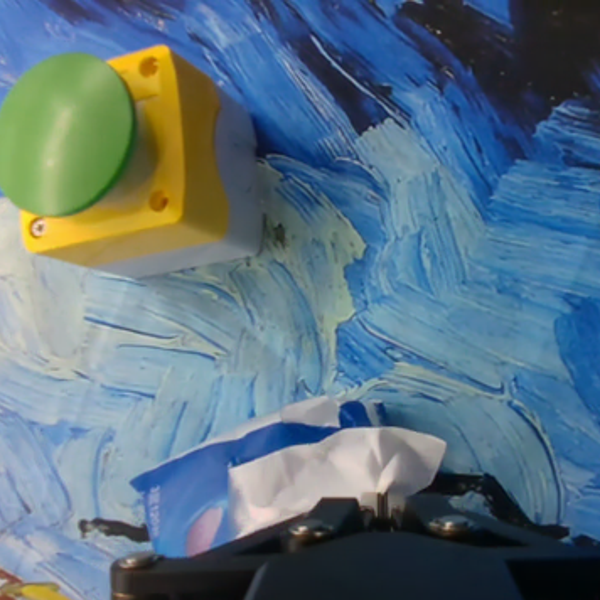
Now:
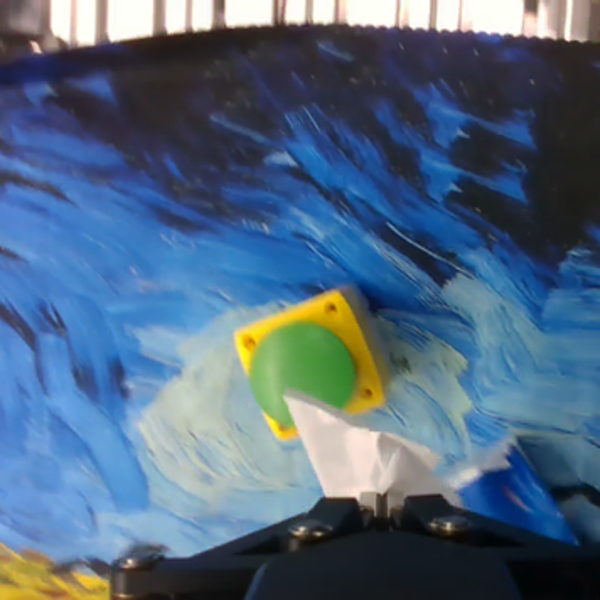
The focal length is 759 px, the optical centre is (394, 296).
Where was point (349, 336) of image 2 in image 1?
[160, 109]
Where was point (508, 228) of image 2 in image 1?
[472, 62]
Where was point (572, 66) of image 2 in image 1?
out of view
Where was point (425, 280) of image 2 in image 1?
[340, 121]
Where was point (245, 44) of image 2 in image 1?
out of view
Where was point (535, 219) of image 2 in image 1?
[514, 54]
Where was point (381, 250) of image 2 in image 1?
[294, 71]
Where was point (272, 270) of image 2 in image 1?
hidden
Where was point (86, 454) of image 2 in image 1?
out of view
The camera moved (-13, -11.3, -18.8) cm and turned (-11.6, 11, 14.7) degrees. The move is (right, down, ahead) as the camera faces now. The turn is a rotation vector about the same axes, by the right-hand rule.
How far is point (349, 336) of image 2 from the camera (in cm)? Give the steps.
In image 1: (160, 109)
Lens distortion: small
Without the rotation = (160, 109) rotated by (11.6, -11, -14.7) degrees = (-104, 9)
Disparity in x = -104 - 349 = -453 px
Pixels from centre = -104 - 394 = -498 px
Depth = (focal length * move right - pixels from centre * move ahead) / disparity = (759 * (-13) - (-498) * (-18.8)) / (-453) = (-9867 - 9362.4) / (-453) = -19229.4 / (-453) = 42.4 cm
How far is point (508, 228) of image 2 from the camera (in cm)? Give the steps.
In image 1: (472, 62)
Lens distortion: small
Without the rotation = (472, 62) rotated by (11.6, -11, -14.7) degrees = (238, -115)
Disparity in y = -115 - 228 = -343 px
Pixels from centre = -115 - 296 = -411 px
Depth = (focal length * move down - pixels from centre * move ahead) / disparity = (759 * (-11.3) - (-411) * (-18.8)) / (-343) = (-8576.7 - 7726.8) / (-343) = -16303.5 / (-343) = 47.5 cm
